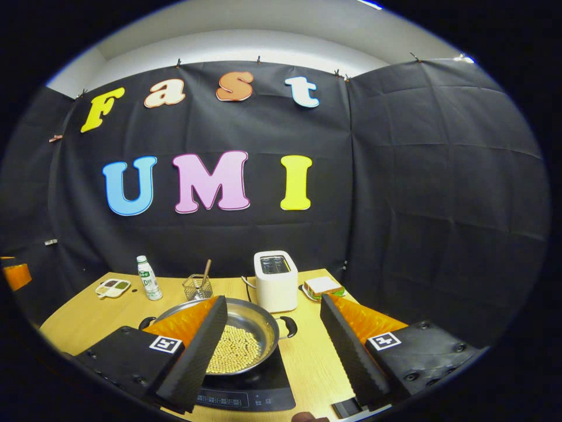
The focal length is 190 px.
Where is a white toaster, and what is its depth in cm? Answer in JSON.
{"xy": [276, 280], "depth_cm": 50.8}
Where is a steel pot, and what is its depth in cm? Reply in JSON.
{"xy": [239, 340], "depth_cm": 34.5}
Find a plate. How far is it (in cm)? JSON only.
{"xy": [308, 294], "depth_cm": 61.3}
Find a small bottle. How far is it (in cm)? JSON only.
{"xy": [149, 278], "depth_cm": 54.8}
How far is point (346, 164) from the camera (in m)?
1.06
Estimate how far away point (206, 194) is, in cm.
87.8
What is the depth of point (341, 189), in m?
1.07
